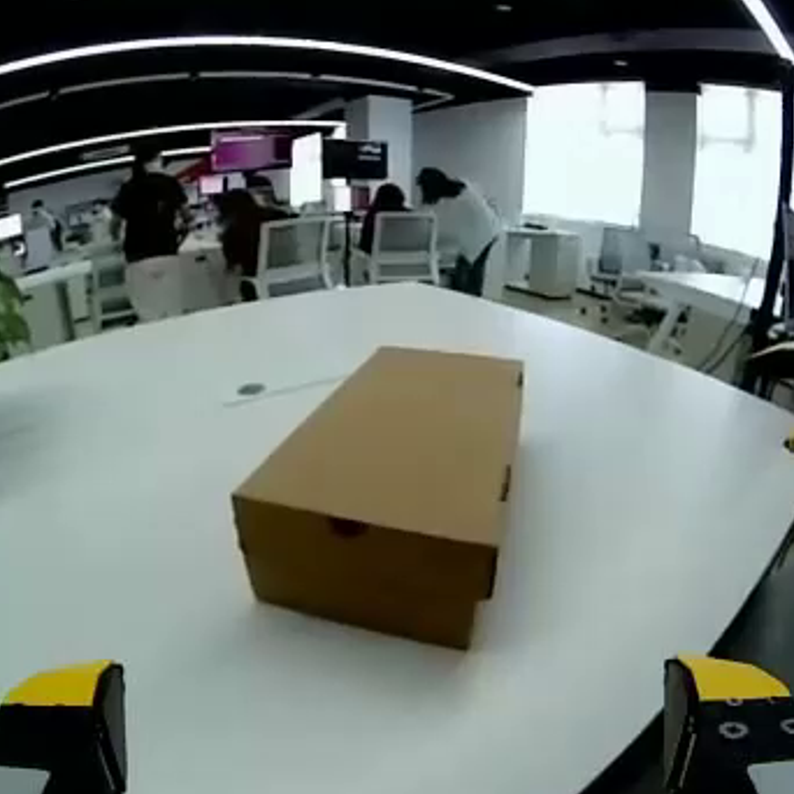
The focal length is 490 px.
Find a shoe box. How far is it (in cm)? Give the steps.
Position in the image: (386, 488)
Opposite edges: (256, 466), (506, 508)
Apparent size = sqrt((506 - 256)**2 + (508 - 466)**2) = 254 px
Real size ~ 15.6 cm
Depth = focal length * real size / apparent size = 490 * 15.6 / 254 = 30.1 cm
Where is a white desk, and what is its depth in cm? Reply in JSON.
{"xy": [103, 574], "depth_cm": 33.2}
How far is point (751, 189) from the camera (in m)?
3.289
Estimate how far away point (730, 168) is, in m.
3.383
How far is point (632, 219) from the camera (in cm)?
437.3
